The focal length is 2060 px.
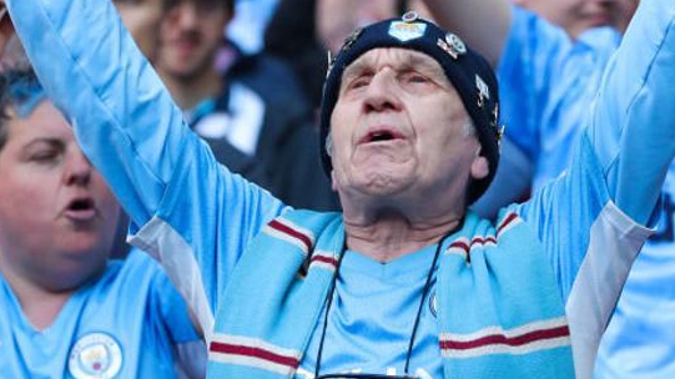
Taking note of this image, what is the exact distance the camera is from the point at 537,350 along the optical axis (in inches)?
140

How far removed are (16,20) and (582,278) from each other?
112cm

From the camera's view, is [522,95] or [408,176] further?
[522,95]

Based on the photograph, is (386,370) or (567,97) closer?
(386,370)

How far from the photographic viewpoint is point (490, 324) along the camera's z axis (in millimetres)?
3547

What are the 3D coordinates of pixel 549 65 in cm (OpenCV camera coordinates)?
(50, -29, 488)

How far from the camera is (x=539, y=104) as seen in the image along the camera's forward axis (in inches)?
192

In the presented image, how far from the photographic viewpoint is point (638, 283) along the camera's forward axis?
4.72 m

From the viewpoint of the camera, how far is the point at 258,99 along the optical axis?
6.92 meters

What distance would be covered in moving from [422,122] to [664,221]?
1.18 metres

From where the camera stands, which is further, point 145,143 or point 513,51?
point 513,51

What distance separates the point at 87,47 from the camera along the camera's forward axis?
3720mm

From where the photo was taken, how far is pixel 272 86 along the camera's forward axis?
7.01 meters

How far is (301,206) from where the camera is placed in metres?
6.10

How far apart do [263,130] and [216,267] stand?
2856 millimetres

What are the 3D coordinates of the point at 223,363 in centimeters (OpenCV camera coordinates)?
(-20, 31, 364)

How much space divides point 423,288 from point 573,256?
0.28 metres

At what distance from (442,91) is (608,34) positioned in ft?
4.65

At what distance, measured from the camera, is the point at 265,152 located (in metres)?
6.52

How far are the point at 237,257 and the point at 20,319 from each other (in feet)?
2.17

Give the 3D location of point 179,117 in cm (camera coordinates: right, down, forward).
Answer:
(-29, -13, 384)
